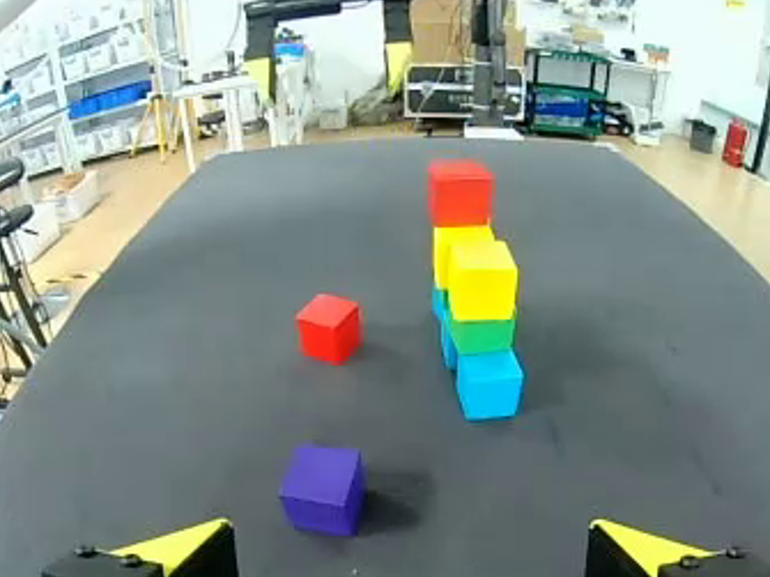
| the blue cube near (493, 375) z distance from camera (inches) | 10.1 |
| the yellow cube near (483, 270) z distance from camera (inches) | 8.9 |
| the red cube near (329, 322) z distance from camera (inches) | 11.4 |
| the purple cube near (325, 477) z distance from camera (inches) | 8.0 |
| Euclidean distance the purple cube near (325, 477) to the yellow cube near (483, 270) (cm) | 11.9 |
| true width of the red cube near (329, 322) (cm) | 3.9 |
